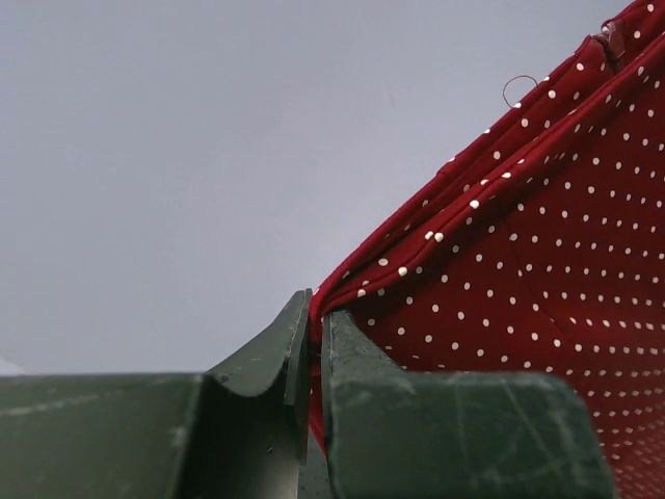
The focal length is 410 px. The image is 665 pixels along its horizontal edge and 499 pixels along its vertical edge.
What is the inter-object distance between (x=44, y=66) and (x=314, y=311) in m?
0.516

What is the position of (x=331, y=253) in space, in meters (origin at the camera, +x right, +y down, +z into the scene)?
(-0.006, -0.004, 0.697)

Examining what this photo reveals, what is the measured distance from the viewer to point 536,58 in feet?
2.221

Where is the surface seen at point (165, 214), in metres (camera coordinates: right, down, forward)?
(-0.225, -0.054, 0.538)

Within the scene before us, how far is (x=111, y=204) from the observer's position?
510 mm

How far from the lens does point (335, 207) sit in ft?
2.147

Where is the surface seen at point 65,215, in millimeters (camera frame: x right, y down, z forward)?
(-332, -49, 495)

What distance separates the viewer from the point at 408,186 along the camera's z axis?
27.67 inches

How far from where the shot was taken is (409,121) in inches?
25.10

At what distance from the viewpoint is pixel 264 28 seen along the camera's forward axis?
51.6 centimetres

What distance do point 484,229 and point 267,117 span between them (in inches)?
17.92

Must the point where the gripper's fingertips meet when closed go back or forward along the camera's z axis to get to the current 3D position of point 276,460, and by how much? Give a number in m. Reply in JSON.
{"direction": "back", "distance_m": 0.083}

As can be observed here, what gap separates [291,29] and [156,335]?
0.474m

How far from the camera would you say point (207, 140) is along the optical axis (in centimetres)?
52.9

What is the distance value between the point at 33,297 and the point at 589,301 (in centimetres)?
59.3

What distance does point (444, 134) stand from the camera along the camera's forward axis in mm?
680

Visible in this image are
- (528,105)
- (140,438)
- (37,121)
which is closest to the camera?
(140,438)

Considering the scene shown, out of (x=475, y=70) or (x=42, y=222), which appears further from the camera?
(x=475, y=70)

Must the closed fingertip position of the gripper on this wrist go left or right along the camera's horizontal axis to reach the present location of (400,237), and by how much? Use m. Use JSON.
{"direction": "right", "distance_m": 0.030}

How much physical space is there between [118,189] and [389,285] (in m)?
0.477

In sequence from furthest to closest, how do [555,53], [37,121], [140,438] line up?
[555,53] → [37,121] → [140,438]

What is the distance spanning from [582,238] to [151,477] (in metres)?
0.182

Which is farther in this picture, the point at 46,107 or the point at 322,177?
the point at 322,177

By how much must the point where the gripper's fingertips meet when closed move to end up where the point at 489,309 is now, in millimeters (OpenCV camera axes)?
(68, 6, 14)

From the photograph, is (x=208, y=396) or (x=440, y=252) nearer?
(x=208, y=396)

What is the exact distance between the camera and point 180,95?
0.505 meters

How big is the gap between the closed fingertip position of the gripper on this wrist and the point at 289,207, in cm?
48.0
